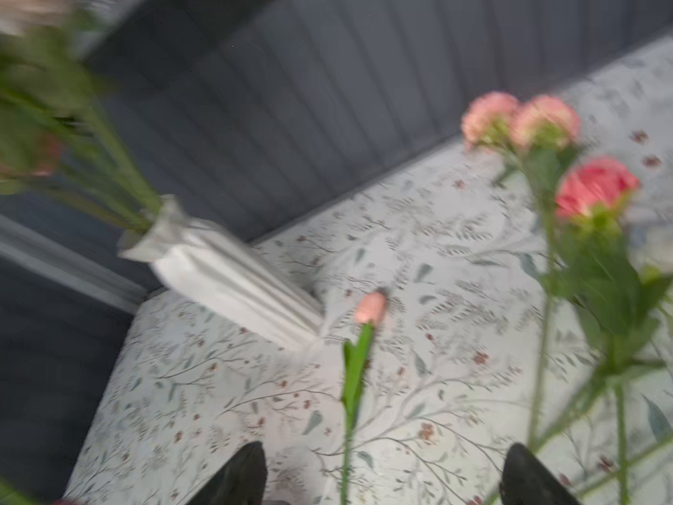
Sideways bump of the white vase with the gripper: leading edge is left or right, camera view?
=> left
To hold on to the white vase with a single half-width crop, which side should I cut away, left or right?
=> right
